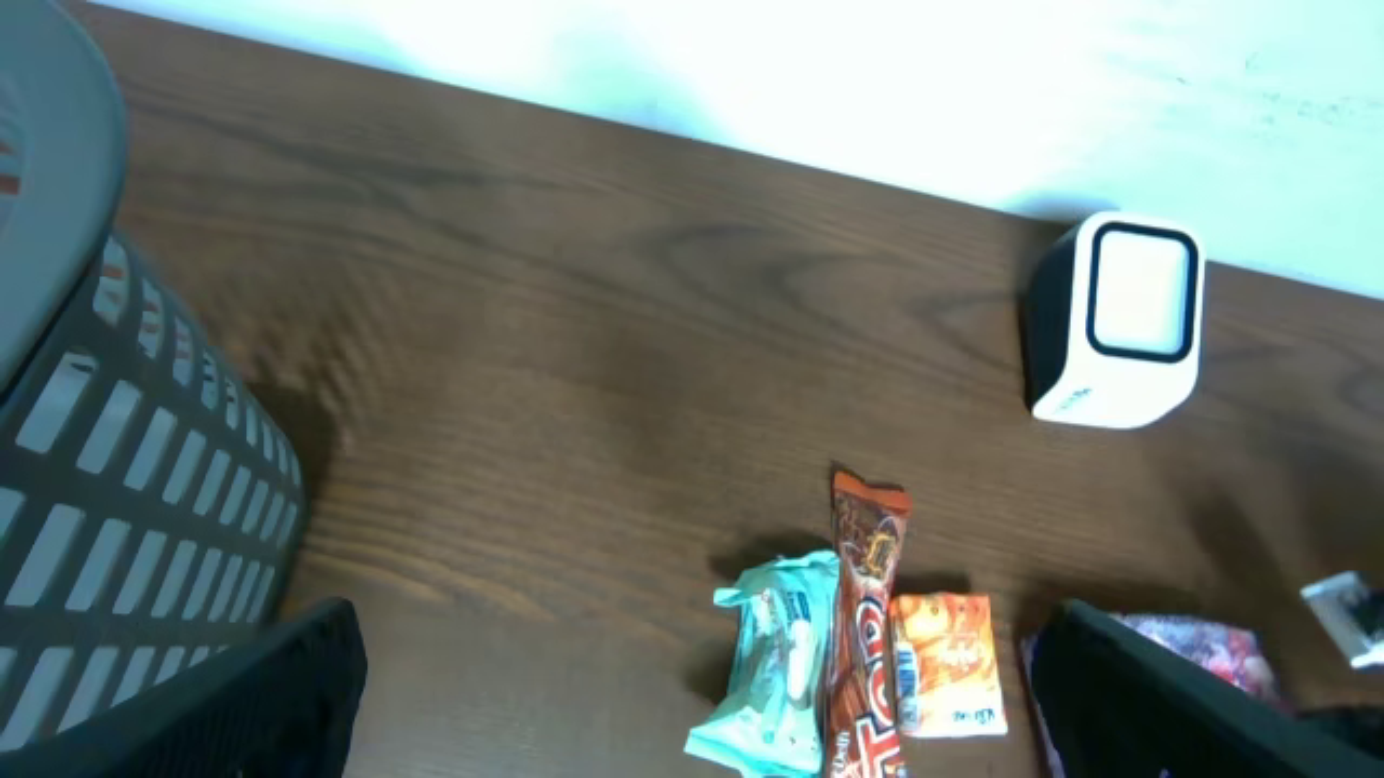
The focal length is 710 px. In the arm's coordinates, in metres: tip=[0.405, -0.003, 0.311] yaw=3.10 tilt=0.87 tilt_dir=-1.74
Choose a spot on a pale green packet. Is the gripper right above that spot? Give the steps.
Pale green packet: at (762, 733)
Where the gripper would land: (604, 674)
Error right in the picture ≈ 0.078 m
Error up in the picture ≈ -0.027 m
Picture right, in the arm's axes = (cos(yaw), sin(yaw)) = (cos(3.10), sin(3.10)) = (-0.999, 0.042)
Picture up, in the arm's axes = (-sin(yaw), cos(yaw)) = (-0.042, -0.999)
Move = error right × picture right + error up × picture up = 0.078 × (-0.999, 0.042) + (-0.027) × (-0.042, -0.999) = (-0.077, 0.030) m
Goal = tip + move = (0.405, -0.003) + (-0.077, 0.030) = (0.328, 0.027) m
Length of the move = √((-0.077)² + 0.030²) = 0.083 m
Lined up (within 0.02 m)? 0.083 ≥ 0.02, so no
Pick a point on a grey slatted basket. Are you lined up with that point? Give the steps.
Grey slatted basket: at (152, 474)
Where the gripper would land: (604, 674)
Error right in the picture ≈ -0.157 m
Error up in the picture ≈ 0.056 m
Picture right, in the arm's axes = (cos(yaw), sin(yaw)) = (cos(3.10), sin(3.10)) = (-0.999, 0.042)
Picture up, in the arm's axes = (-sin(yaw), cos(yaw)) = (-0.042, -0.999)
Move = error right × picture right + error up × picture up = -0.157 × (-0.999, 0.042) + 0.056 × (-0.042, -0.999) = (0.154, -0.063) m
Goal = tip + move = (0.405, -0.003) + (0.154, -0.063) = (0.559, -0.066) m
Length of the move = √(0.154² + (-0.063)²) = 0.166 m
Lined up (within 0.02 m)? 0.166 ≥ 0.02, so no
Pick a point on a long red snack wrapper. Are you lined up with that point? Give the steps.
Long red snack wrapper: at (872, 508)
Where the gripper would land: (604, 674)
Error right in the picture ≈ 0.157 m
Error up in the picture ≈ 0.098 m
Picture right, in the arm's axes = (cos(yaw), sin(yaw)) = (cos(3.10), sin(3.10)) = (-0.999, 0.042)
Picture up, in the arm's axes = (-sin(yaw), cos(yaw)) = (-0.042, -0.999)
Move = error right × picture right + error up × picture up = 0.157 × (-0.999, 0.042) + 0.098 × (-0.042, -0.999) = (-0.161, -0.091) m
Goal = tip + move = (0.405, -0.003) + (-0.161, -0.091) = (0.244, -0.094) m
Length of the move = √((-0.161)² + (-0.091)²) = 0.185 m
Lined up (within 0.02 m)? 0.185 ≥ 0.02, so no
